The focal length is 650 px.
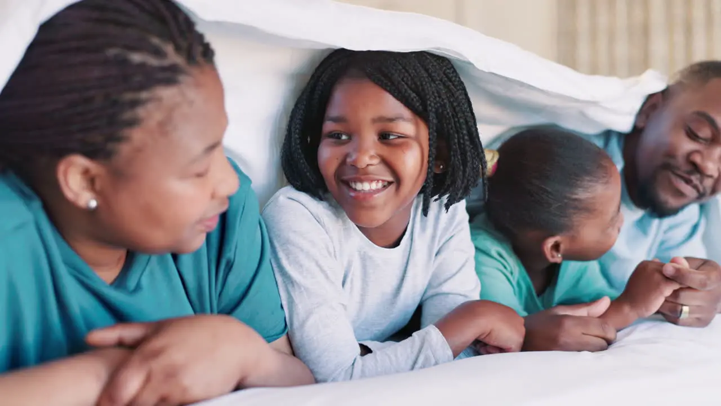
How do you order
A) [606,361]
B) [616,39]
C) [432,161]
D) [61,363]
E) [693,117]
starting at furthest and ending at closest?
[616,39]
[693,117]
[432,161]
[606,361]
[61,363]

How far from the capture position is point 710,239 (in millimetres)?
1177

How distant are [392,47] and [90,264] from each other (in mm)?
384

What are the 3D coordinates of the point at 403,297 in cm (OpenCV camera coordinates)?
(6, 12, 85)

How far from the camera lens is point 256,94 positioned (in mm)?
756

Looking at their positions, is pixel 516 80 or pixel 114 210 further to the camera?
pixel 516 80

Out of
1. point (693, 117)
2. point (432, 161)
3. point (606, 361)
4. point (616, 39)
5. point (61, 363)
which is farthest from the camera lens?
point (616, 39)

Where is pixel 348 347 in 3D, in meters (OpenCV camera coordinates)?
(-0.01, 0.16, 0.71)

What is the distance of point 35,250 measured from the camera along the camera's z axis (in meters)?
0.52

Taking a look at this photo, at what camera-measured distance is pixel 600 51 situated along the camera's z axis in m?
2.10

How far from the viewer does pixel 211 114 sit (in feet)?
1.68

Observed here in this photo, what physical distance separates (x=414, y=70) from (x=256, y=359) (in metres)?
0.38

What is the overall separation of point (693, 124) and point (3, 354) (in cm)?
101

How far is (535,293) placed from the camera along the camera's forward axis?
1039 millimetres

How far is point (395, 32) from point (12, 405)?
0.51 metres

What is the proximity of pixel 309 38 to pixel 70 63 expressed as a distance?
0.91 feet

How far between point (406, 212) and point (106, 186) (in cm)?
45

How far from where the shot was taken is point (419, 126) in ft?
2.51

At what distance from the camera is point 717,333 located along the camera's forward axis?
86 cm

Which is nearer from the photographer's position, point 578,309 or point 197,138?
point 197,138

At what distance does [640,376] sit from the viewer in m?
0.63

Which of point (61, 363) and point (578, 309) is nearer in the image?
point (61, 363)

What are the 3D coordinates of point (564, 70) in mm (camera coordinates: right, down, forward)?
(292, -189, 928)
